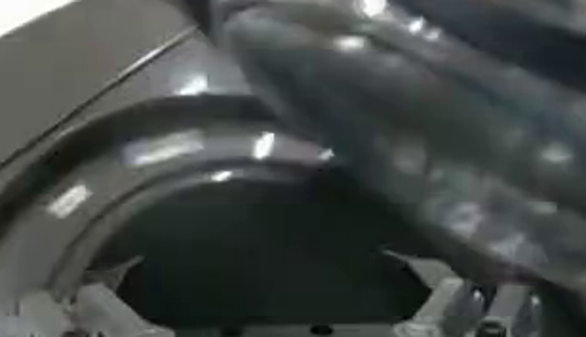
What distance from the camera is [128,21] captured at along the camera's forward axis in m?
0.696

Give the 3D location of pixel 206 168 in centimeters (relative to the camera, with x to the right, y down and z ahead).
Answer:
(-8.6, -0.1, 61.0)

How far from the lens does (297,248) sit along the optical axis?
1.918 ft

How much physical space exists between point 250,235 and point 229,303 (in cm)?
7.1

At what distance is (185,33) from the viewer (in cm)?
70.8

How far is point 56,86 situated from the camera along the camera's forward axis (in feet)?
1.954

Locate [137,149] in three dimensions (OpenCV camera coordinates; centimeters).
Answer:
(-14.9, -1.9, 59.1)

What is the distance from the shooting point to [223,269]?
1.812 feet

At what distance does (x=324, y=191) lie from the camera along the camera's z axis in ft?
2.073

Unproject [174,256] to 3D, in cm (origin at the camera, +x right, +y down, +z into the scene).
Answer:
(-10.4, 7.5, 54.6)

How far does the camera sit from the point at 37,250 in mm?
492

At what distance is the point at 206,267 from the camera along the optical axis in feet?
1.801

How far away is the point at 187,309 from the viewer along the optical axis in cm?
52.3

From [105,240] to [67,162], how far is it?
0.274ft
